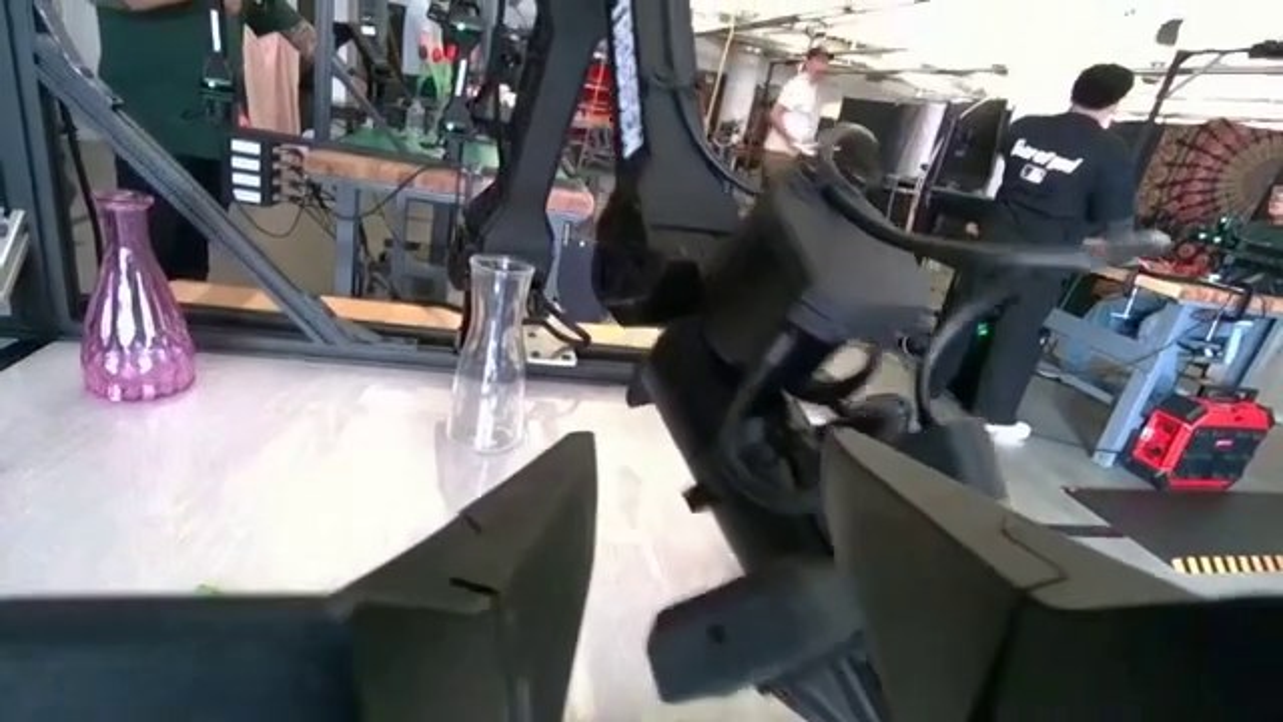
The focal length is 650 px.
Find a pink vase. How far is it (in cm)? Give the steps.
Position in the image: (135, 347)
Edges: (137, 193), (137, 400)
Size in pixels = 400 - 193 = 207 px
Real size ≈ 14.9 cm
Depth = focal length * real size / size in pixels = 650 * 14.9 / 207 = 46.8 cm
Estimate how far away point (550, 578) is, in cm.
7.9
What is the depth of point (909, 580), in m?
0.077
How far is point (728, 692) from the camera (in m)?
0.199
